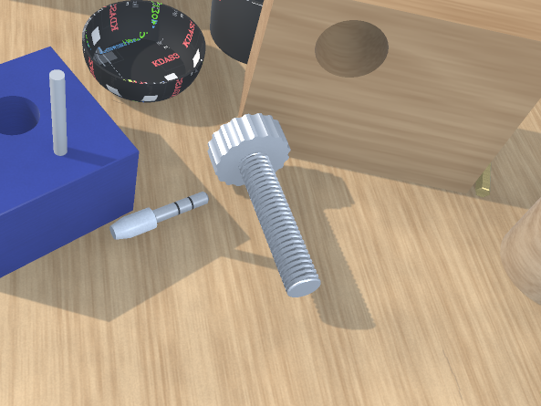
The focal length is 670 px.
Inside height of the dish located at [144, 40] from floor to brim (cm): 2
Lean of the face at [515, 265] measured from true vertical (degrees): 0
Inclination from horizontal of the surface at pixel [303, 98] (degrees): 90
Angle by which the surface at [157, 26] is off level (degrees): 66
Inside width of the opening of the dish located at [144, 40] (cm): 6
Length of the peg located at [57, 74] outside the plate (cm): 4
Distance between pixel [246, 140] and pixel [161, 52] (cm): 10
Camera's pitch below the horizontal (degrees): 51
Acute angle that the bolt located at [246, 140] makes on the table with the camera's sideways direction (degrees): 71
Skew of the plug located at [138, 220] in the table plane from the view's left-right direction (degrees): 33
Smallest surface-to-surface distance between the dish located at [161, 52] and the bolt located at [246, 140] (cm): 4
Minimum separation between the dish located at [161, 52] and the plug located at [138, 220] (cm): 6
